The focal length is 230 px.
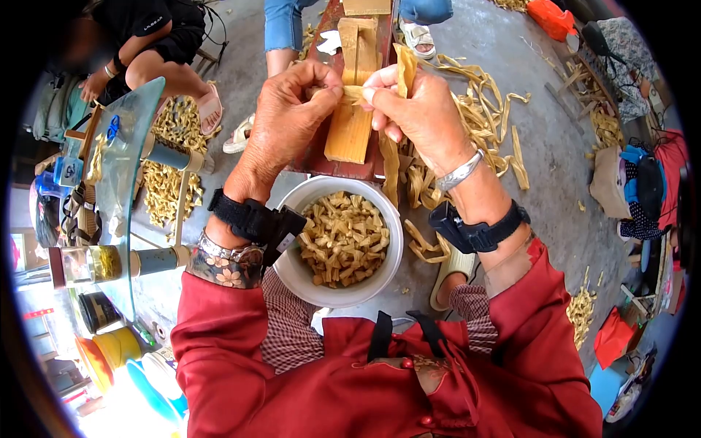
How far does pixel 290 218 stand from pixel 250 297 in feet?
0.310

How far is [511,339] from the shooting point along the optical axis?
18.2cm

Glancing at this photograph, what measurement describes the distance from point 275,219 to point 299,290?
26.2 centimetres

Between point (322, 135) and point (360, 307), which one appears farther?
point (360, 307)

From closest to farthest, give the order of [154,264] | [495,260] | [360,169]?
1. [495,260]
2. [360,169]
3. [154,264]

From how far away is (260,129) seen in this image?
0.171 m

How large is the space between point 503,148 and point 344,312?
31.06 inches

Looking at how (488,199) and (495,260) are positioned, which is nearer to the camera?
(488,199)

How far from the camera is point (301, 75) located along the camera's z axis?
0.557 ft

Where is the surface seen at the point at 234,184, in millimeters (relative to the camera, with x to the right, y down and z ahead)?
(-105, -29, 179)

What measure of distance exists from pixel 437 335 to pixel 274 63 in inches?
30.98

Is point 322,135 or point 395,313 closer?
point 322,135

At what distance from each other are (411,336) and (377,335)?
60 millimetres

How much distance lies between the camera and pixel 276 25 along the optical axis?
1.458 feet

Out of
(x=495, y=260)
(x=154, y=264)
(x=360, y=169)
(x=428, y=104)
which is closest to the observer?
(x=428, y=104)

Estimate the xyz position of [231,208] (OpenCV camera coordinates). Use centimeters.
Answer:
(-10.6, -0.8, 17.8)

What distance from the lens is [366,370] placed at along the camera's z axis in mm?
210

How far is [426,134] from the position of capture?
17.2cm

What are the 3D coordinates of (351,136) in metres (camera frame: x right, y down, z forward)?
(-0.001, -0.088, 0.234)

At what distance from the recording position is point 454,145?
0.166 m

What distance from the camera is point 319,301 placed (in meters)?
0.429

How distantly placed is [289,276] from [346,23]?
454 millimetres

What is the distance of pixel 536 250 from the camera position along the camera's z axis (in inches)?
6.65
